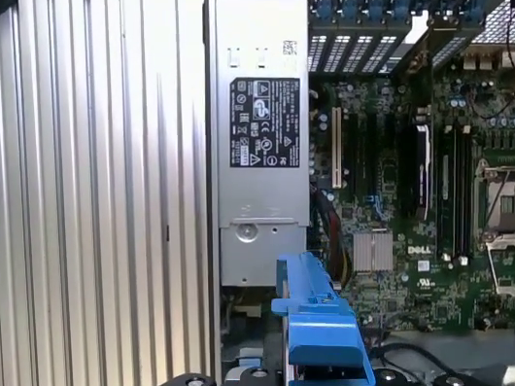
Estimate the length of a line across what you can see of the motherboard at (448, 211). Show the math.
Physical size ≈ 30.0 cm
Endpoints: (447, 330), (450, 65)
Size in pixels = √((450 − 447)² + (330 − 65)²) = 265 px
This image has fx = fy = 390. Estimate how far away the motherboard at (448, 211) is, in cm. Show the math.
Distance = focal length × physical size ÷ size in pixels = 390 × 30.0 ÷ 265 = 44.2 cm
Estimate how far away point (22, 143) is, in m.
0.451
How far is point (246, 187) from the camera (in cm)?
28.3
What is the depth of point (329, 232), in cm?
36.4
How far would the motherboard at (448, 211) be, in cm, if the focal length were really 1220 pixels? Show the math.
Distance = focal length × physical size ÷ size in pixels = 1220 × 30.0 ÷ 265 = 138.1 cm
